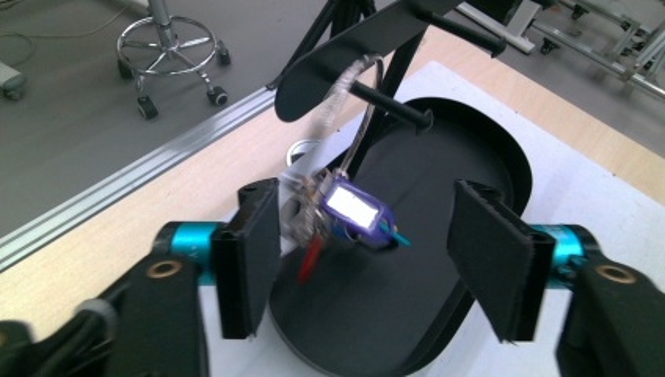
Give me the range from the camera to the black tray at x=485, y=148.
37 centimetres

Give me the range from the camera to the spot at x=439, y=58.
49 centimetres

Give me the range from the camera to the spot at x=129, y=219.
29 centimetres

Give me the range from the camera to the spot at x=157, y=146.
105 centimetres

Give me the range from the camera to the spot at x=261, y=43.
138 centimetres

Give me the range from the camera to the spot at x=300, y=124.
38 centimetres

